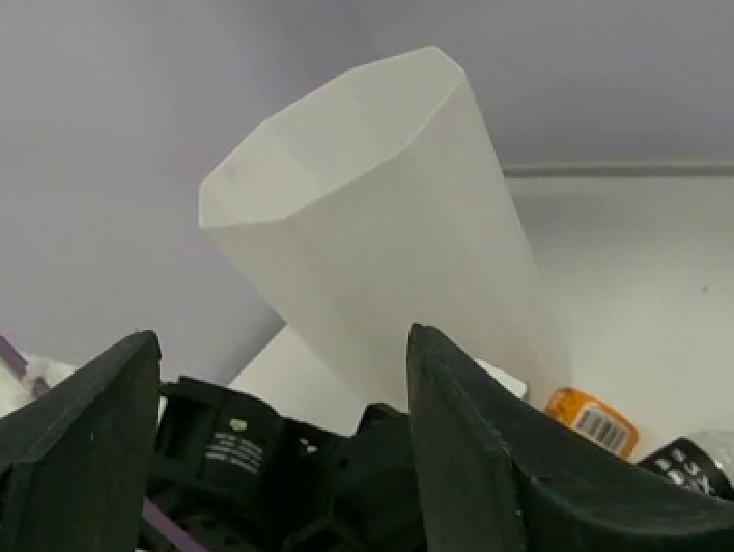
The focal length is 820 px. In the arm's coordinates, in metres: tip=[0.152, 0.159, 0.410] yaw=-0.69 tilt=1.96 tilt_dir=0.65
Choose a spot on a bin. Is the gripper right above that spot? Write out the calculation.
Bin: pixel (370, 216)
Going straight down, the gripper lands: below the picture
Gap right in the picture ≈ -0.022 m
Gap up in the picture ≈ 0.339 m
Picture right, in the arm's axes = (cos(yaw), sin(yaw)) = (cos(-0.69), sin(-0.69)) = (0.771, -0.637)
Picture up, in the arm's axes = (-sin(yaw), cos(yaw)) = (0.637, 0.771)
Move = gap right × picture right + gap up × picture up = -0.022 × (0.771, -0.637) + 0.339 × (0.637, 0.771) = (0.199, 0.275) m
Goal = tip + move = (0.152, 0.159) + (0.199, 0.275) = (0.351, 0.434) m
Length of the move = √(0.199² + 0.275²) = 0.339 m
Lined up (within 0.02 m)? 0.339 ≥ 0.02, so no
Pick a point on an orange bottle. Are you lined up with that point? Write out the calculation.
Orange bottle: pixel (594, 418)
Going straight down, the gripper lands: below the picture
Gap right in the picture ≈ 0.043 m
Gap up in the picture ≈ 0.317 m
Picture right, in the arm's axes = (cos(yaw), sin(yaw)) = (cos(-0.69), sin(-0.69)) = (0.771, -0.637)
Picture up, in the arm's axes = (-sin(yaw), cos(yaw)) = (0.637, 0.771)
Move = gap right × picture right + gap up × picture up = 0.043 × (0.771, -0.637) + 0.317 × (0.637, 0.771) = (0.235, 0.217) m
Goal = tip + move = (0.152, 0.159) + (0.235, 0.217) = (0.387, 0.376) m
Length of the move = √(0.235² + 0.217²) = 0.320 m
Lined up (within 0.02 m)? 0.320 ≥ 0.02, so no
